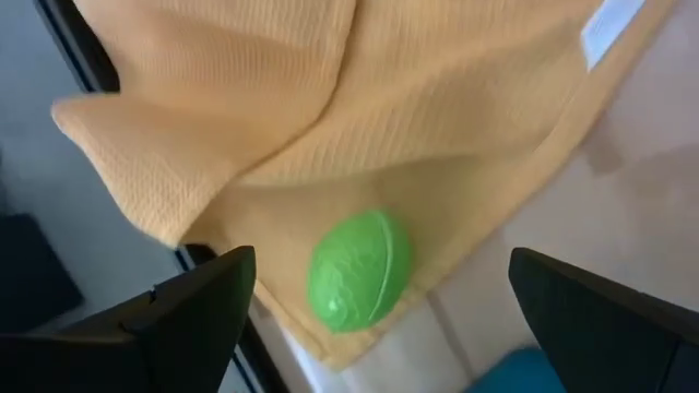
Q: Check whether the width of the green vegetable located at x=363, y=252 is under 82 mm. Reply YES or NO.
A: YES.
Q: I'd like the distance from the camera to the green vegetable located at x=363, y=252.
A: 0.157 m.
